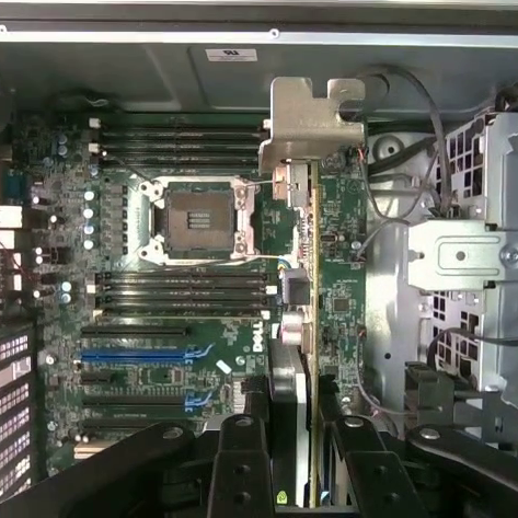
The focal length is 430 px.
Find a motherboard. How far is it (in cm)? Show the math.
Position in the image: (167, 249)
Edge pixels: (29, 295), (363, 261)
Size in pixels = sqrt((363 - 29)^2 + (295 - 261)^2) = 336 px
Actual size ≈ 28.9 cm
Depth = focal length * actual size / size in pixels = 430 * 28.9 / 336 = 37.0 cm
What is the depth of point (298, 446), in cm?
13.0
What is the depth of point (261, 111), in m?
0.362
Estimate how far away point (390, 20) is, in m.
0.222
